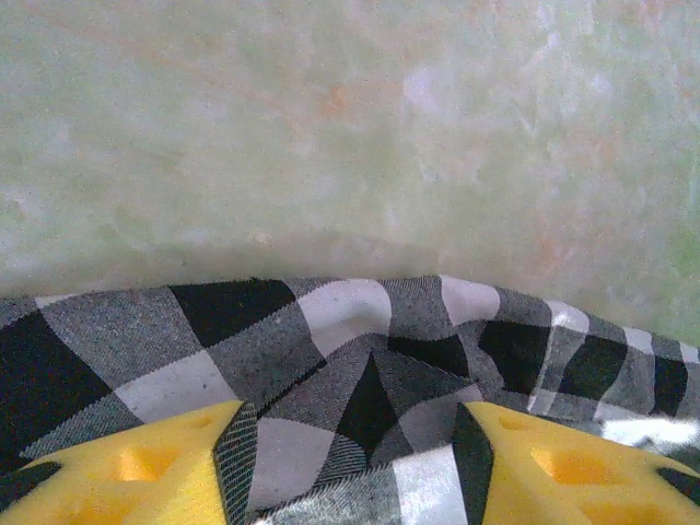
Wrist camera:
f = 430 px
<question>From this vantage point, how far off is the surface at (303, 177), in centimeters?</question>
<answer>about 17 cm</answer>
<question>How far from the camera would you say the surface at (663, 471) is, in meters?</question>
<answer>about 0.06 m</answer>
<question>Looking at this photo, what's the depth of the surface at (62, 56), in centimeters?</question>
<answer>about 13 cm</answer>
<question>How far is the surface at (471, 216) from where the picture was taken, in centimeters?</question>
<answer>about 21 cm</answer>
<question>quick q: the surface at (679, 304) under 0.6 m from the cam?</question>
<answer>yes</answer>
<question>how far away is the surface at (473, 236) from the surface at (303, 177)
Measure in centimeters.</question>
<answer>about 9 cm</answer>
